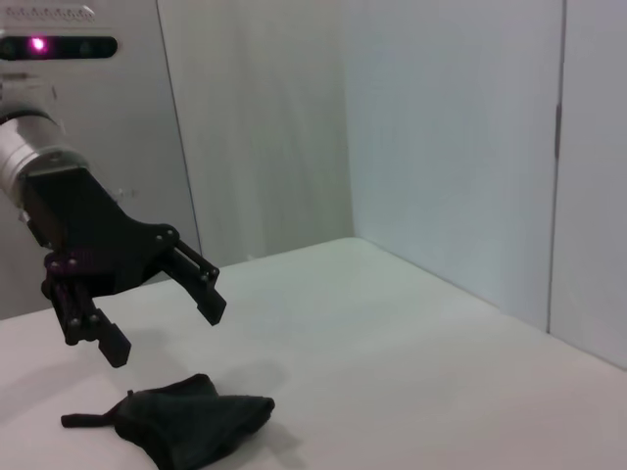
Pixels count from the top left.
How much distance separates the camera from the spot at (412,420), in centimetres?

48.7

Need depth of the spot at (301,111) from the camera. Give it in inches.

49.8

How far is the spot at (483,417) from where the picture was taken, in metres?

0.485

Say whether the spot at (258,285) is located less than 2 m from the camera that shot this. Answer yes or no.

yes

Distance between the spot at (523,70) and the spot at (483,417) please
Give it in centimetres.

31.3

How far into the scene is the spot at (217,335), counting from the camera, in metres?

0.647

